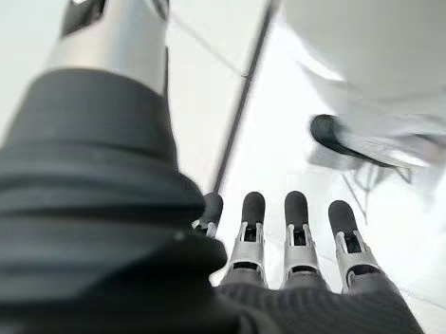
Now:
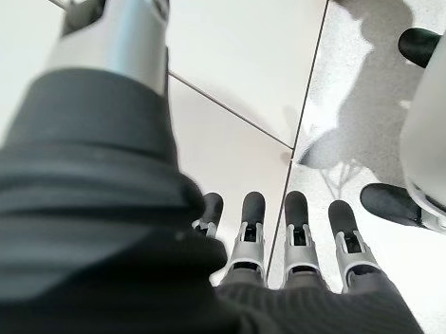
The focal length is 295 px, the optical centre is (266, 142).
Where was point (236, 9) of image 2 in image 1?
out of view
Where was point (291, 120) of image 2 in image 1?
[237, 44]
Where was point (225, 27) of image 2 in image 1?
out of view
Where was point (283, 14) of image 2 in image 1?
out of view
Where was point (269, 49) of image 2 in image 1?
out of view
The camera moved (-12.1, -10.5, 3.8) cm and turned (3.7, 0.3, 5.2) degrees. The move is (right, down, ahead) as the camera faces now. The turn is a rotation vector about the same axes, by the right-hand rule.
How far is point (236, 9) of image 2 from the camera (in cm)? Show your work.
In image 1: out of view, so can't triangulate
Depth ≈ 31.2 cm
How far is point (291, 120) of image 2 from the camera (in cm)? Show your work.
In image 1: (237, 44)
Lens distortion: small
Corrected for the turn = (237, 44) rotated by (-3.7, -0.3, -5.2) degrees = (228, 68)
Shift in x = 228 − 291 = -63 px
Pixels from centre = 228 − 266 = -38 px
Depth = (focal length × move right − pixels from centre × move ahead) / shift = (295 × (-12.1) − (-38) × 3.8) / (-63) = (-3569.5 − (-144.4)) / (-63) = -3425.1 / (-63) = 54.4 cm
